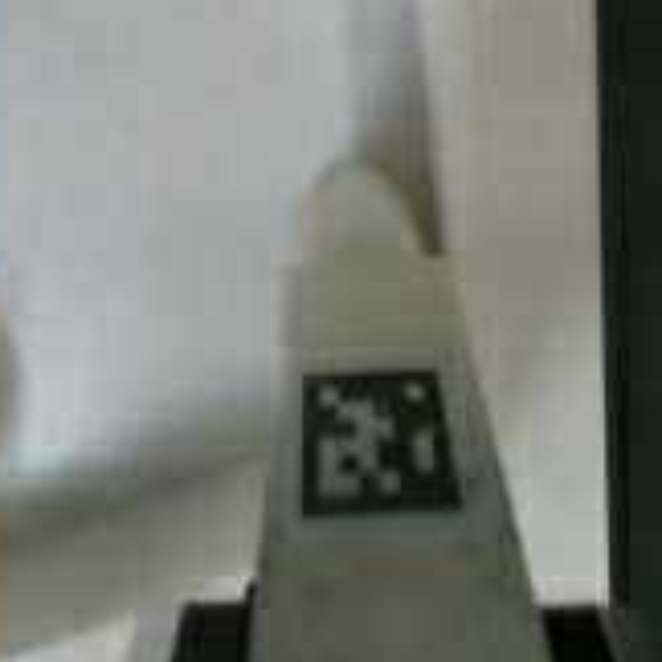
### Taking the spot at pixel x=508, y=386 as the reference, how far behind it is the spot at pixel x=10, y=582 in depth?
3.3 cm

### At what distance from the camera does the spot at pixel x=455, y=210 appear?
11.5 cm

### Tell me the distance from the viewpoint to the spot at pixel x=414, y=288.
10.2 cm

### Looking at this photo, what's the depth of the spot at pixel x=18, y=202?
14.1 cm

